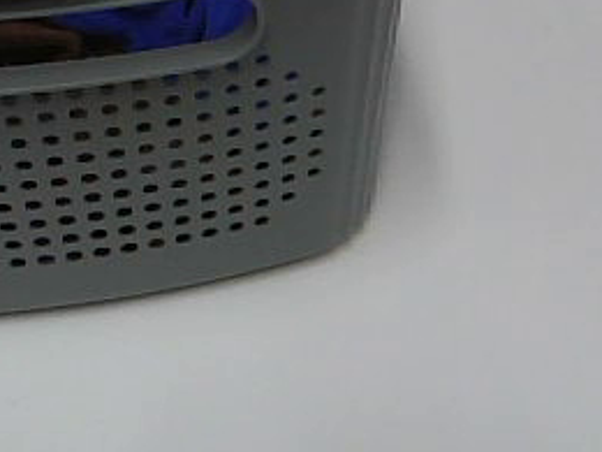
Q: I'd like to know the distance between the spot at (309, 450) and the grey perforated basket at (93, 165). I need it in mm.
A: 129 millimeters.
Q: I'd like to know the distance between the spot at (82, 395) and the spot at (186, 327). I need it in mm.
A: 49 millimeters.
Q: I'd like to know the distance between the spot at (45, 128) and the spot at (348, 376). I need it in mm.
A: 150 millimeters.
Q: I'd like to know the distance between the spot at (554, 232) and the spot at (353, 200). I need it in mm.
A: 93 millimeters.
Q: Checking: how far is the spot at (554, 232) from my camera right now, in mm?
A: 488 millimeters.
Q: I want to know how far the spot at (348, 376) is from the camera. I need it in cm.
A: 43.7 centimeters.
